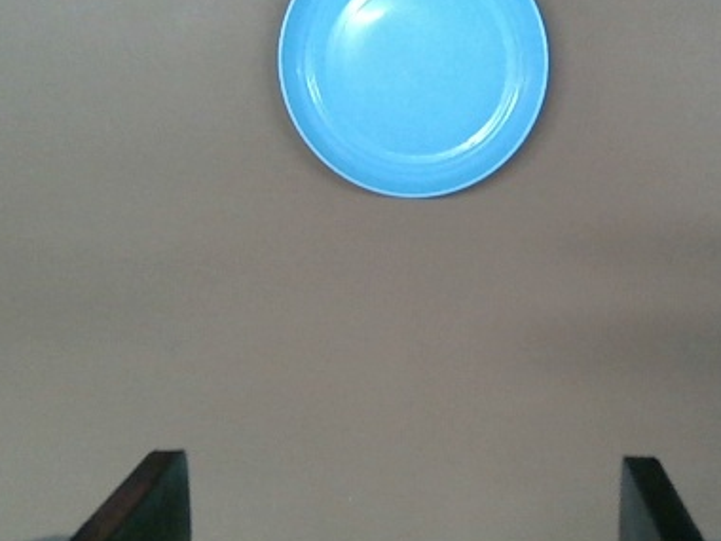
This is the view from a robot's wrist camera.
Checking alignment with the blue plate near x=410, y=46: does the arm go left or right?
Looks like left.

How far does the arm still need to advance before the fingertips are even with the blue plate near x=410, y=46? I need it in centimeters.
Close to 41.5 centimeters.

